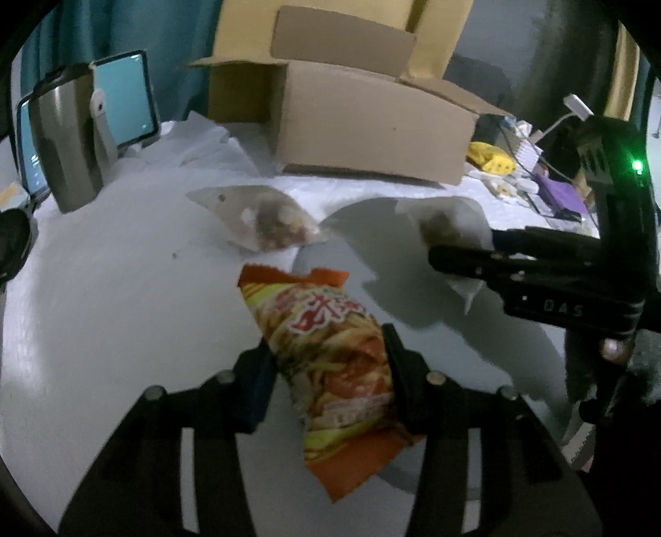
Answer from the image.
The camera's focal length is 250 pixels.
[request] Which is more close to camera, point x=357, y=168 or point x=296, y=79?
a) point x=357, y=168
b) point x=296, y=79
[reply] b) point x=296, y=79
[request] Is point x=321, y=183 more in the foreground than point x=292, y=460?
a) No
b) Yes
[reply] a) No
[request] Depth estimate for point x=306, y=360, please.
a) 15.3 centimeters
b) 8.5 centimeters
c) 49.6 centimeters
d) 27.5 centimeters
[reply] b) 8.5 centimeters
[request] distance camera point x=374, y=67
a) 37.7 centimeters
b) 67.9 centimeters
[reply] a) 37.7 centimeters
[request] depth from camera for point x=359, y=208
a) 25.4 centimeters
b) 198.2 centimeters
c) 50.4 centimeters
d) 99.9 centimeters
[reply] a) 25.4 centimeters
